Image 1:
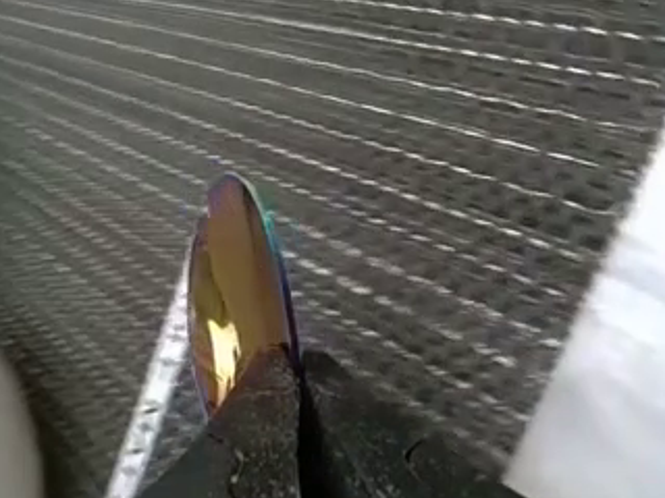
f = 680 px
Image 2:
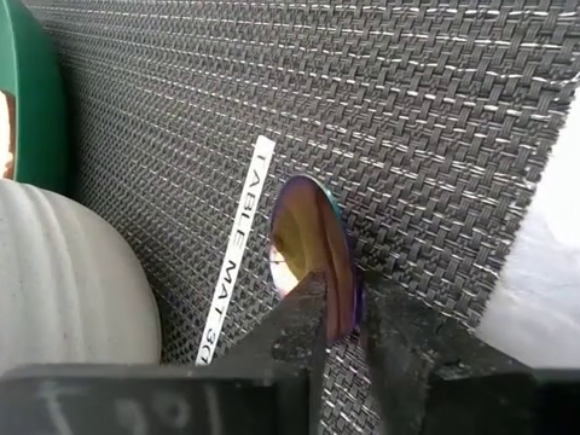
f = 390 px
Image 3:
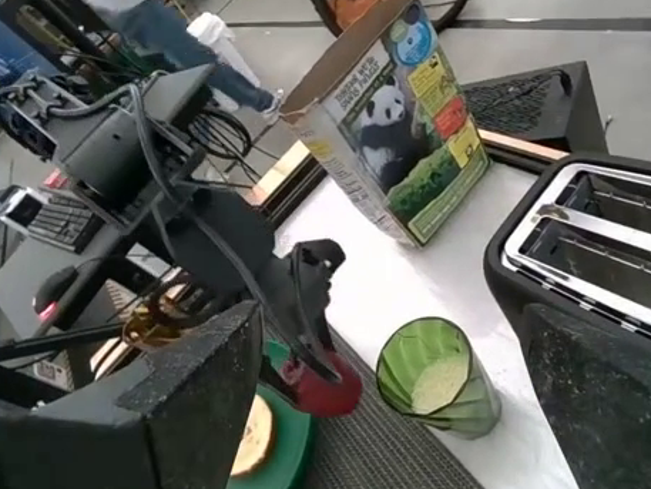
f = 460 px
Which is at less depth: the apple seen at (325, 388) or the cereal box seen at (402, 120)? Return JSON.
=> {"answer": "apple"}
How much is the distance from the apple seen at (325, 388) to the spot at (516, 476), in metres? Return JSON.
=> {"answer_m": 0.191}
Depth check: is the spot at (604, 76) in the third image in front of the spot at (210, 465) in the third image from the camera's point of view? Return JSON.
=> {"answer": false}
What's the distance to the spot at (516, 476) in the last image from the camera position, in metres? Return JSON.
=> {"answer_m": 0.408}
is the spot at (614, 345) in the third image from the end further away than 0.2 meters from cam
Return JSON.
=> {"answer": false}
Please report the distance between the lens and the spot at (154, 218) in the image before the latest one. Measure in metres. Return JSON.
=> {"answer_m": 0.203}
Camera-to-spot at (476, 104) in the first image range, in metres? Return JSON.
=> {"answer_m": 0.140}
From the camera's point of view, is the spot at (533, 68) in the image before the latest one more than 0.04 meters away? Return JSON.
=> {"answer": true}
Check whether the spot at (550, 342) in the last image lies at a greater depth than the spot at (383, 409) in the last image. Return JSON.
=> {"answer": false}
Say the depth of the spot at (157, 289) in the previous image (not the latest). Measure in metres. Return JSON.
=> {"answer_m": 0.197}
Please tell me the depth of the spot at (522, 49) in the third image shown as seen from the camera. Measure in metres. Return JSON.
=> {"answer_m": 2.498}
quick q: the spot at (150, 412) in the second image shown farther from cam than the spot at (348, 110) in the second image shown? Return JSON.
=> {"answer": false}
